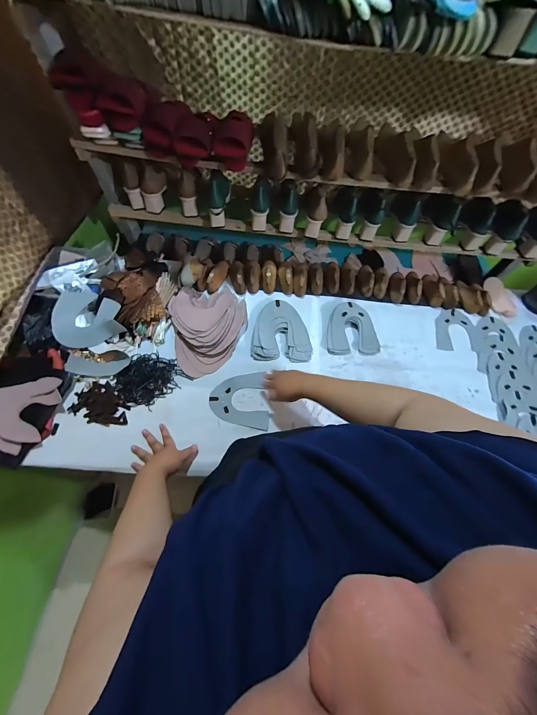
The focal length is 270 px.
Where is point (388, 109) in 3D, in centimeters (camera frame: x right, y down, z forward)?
(38.2, -79.5, 87.7)

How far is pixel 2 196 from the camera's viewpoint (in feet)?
2.332

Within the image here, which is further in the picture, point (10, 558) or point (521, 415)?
point (10, 558)

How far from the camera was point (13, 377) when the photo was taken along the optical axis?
0.734 m

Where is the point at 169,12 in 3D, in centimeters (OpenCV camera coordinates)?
(-18.9, -65.6, 52.0)

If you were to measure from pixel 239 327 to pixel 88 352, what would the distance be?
43.3 centimetres

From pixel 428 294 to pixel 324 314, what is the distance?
37.7 centimetres

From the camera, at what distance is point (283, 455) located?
31.5cm

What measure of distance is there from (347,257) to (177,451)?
1.052 m

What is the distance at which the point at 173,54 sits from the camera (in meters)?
0.804

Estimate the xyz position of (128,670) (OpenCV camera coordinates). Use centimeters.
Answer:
(-9.4, 20.9, 18.3)

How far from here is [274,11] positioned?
19.08 inches

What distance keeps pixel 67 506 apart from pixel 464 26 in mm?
1871

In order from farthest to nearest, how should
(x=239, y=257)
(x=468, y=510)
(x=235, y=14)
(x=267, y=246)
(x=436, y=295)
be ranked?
1. (x=267, y=246)
2. (x=239, y=257)
3. (x=436, y=295)
4. (x=235, y=14)
5. (x=468, y=510)

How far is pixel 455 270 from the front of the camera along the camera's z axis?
3.994 feet

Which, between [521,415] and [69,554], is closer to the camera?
[521,415]

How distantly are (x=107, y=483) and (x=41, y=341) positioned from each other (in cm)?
86.7

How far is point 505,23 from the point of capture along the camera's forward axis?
1.590 feet

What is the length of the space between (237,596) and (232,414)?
550 mm

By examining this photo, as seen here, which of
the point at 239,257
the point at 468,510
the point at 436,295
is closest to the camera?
the point at 468,510

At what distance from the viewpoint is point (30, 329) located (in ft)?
2.411

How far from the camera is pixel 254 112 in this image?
917mm

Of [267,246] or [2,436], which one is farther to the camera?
[267,246]
